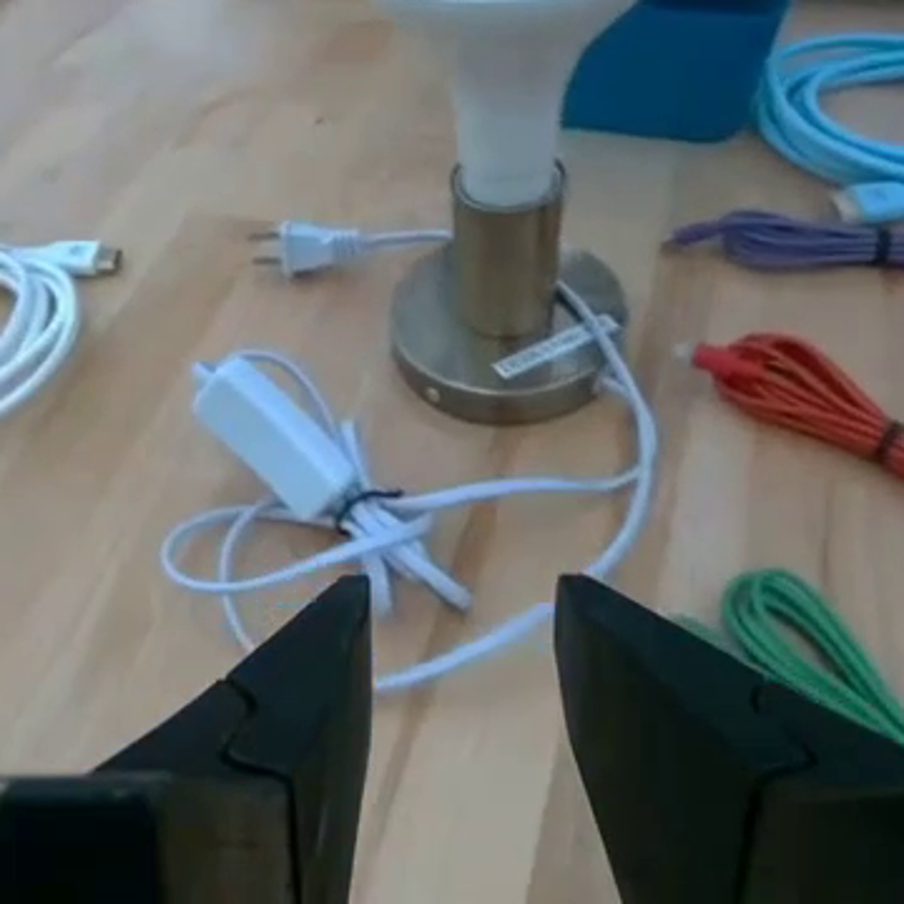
Relative to the end effector, the white lamp at (x=508, y=252) falls on the right.
The approach-axis offset between the TCP and the white lamp at (x=508, y=252) is 20.1 cm.
